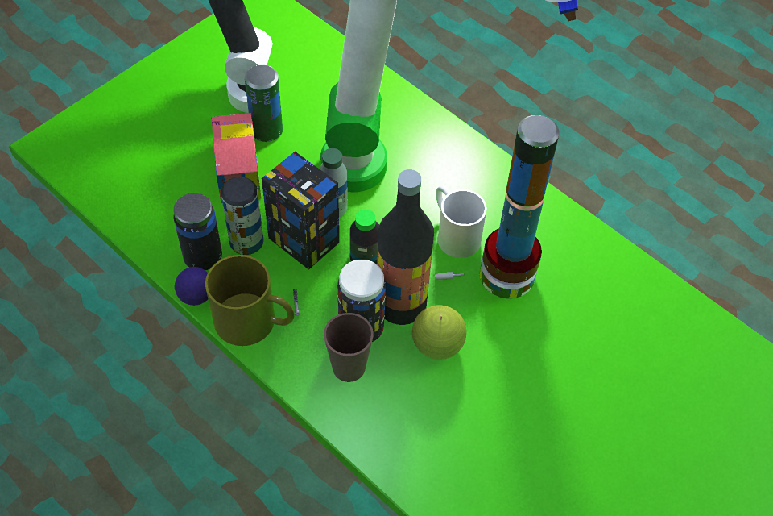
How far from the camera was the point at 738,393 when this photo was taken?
5.022 ft

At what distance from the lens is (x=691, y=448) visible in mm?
1481

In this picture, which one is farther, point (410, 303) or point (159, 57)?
point (159, 57)

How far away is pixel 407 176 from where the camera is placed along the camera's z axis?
135.5cm

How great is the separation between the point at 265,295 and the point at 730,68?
188.9 cm

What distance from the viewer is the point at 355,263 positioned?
1479 mm

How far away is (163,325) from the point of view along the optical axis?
7.930 ft

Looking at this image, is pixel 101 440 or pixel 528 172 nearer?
pixel 528 172

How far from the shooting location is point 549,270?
164.2cm

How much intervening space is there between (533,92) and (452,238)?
4.357 feet

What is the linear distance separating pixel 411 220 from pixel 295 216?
21.4 cm

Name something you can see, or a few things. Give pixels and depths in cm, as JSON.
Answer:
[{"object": "mug", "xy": [240, 290], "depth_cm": 159.2}]

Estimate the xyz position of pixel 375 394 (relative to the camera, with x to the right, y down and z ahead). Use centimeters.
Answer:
(-1.5, 19.4, 151.7)

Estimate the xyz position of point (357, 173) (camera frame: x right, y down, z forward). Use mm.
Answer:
(-47, -134, 1694)

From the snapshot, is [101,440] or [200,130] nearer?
[200,130]

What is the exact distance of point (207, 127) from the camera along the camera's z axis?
1.786 meters

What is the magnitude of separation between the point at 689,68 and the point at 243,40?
161.3 cm

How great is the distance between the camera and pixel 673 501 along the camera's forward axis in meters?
1.437
